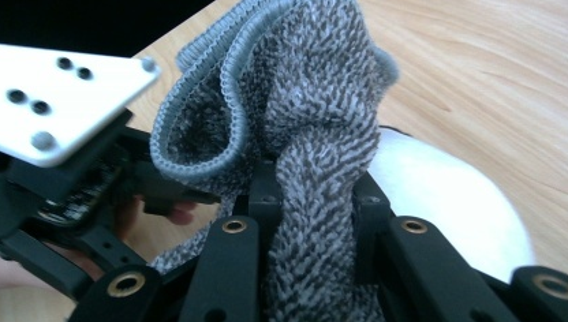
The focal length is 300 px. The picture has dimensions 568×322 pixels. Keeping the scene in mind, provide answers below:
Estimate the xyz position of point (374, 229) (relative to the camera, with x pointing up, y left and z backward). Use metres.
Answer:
(-0.017, -0.023, -0.075)

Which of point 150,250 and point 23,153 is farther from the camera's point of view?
point 150,250

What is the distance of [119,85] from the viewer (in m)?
0.111

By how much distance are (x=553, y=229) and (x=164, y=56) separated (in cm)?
38.7

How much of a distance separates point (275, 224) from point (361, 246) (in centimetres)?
2.2

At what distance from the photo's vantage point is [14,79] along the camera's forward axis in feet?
0.321

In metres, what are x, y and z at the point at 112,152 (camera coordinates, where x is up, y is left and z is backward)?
(0.004, 0.087, -0.149)

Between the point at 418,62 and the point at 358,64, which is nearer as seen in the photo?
the point at 358,64

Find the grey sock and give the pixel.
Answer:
[294, 107]

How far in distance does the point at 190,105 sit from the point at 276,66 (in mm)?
29

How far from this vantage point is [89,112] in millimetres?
102

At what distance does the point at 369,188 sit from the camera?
0.079 meters

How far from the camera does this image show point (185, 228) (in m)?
0.242

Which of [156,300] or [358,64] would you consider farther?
[358,64]

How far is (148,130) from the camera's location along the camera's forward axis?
0.300 meters

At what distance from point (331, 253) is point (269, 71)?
0.052 metres

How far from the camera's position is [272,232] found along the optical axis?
0.248 ft

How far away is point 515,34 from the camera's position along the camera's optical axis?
0.827 ft
